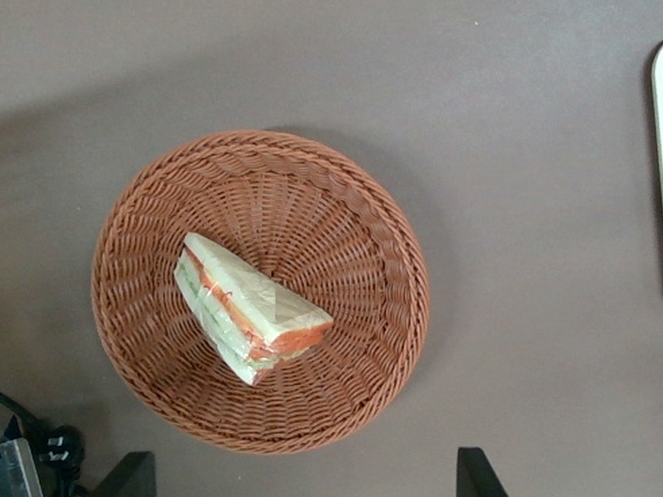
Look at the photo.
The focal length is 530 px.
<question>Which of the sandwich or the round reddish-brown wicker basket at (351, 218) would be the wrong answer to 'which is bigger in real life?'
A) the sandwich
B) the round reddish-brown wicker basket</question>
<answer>A</answer>
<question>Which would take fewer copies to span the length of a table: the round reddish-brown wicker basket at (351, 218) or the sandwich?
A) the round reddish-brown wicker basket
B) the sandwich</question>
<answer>A</answer>
